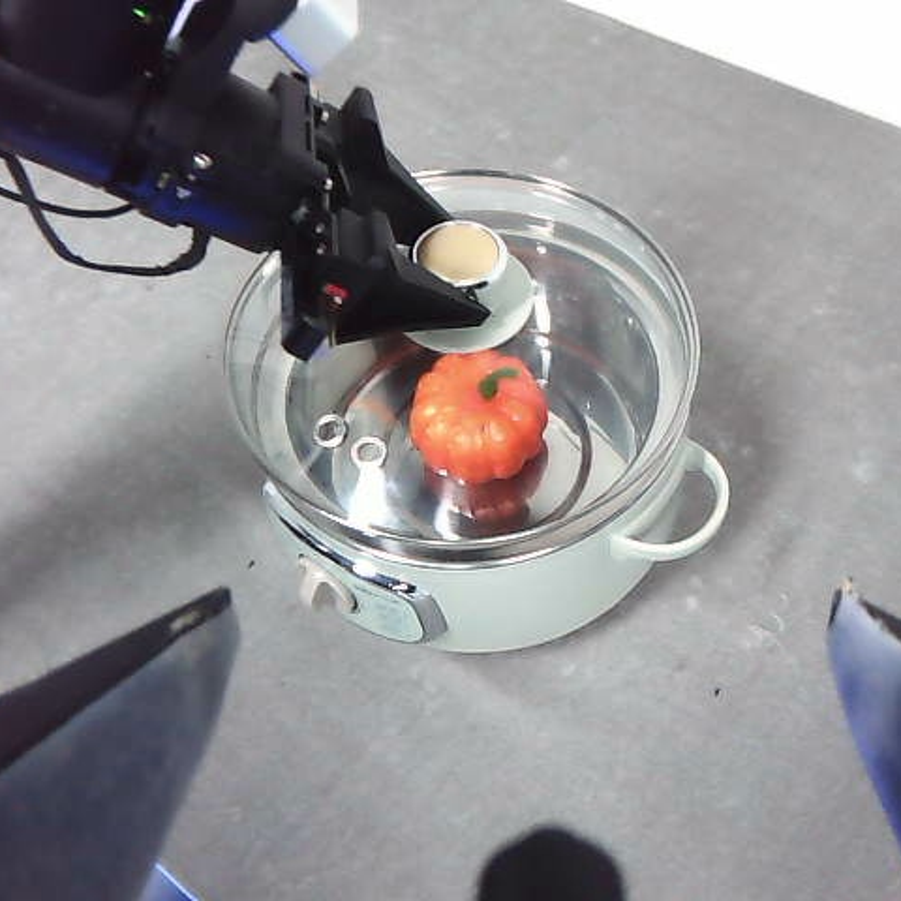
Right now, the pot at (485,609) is 30.1cm from the gripper tips.
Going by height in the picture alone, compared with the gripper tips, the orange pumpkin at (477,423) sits higher.
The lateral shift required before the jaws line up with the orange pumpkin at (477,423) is 3.2cm left.
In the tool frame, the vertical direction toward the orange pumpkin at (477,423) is down.
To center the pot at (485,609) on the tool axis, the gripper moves 2.5cm left and 15.9cm down.
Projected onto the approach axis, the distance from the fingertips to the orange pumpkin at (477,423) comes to 32.9cm.
